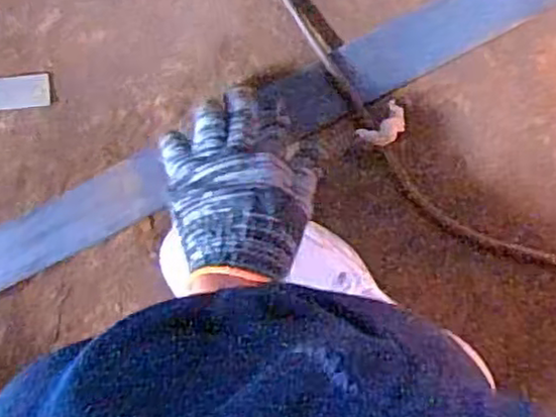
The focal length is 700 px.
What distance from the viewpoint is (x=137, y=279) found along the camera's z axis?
58.6 cm

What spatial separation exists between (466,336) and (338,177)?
0.157 metres

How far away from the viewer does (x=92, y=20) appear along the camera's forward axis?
54.0cm

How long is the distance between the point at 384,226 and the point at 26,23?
1.079 ft

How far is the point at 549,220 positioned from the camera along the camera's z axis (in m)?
0.552

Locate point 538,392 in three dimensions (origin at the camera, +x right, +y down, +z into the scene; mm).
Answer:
(195, 135, 561)

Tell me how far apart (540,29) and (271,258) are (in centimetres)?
26.9

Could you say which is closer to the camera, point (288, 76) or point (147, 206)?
point (288, 76)

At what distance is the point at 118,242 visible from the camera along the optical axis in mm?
578

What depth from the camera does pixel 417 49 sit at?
1.742 feet

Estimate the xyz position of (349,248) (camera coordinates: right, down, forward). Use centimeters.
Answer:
(5.3, 2.9, 54.6)

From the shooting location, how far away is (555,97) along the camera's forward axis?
53.9 cm

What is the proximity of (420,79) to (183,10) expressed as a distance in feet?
0.635

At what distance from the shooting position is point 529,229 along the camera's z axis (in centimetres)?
55.4

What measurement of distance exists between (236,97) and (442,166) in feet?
0.559

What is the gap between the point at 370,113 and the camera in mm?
536

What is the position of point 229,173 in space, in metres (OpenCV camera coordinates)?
(-0.034, -0.025, 0.470)

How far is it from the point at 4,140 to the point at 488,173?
1.283ft

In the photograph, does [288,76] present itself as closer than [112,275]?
Yes

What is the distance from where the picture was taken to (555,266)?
565mm
